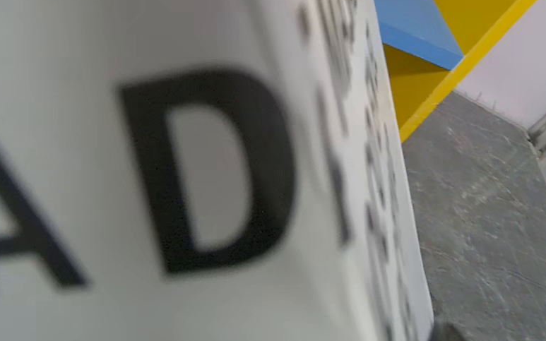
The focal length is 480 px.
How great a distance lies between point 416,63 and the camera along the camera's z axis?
32.6 cm

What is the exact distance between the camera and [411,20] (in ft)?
0.934

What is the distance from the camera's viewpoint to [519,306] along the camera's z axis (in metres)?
0.413

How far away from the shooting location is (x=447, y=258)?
0.402 metres

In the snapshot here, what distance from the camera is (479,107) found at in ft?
1.956

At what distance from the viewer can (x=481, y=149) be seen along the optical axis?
53.8 centimetres

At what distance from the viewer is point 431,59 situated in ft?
0.940

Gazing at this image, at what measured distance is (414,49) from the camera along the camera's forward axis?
278mm
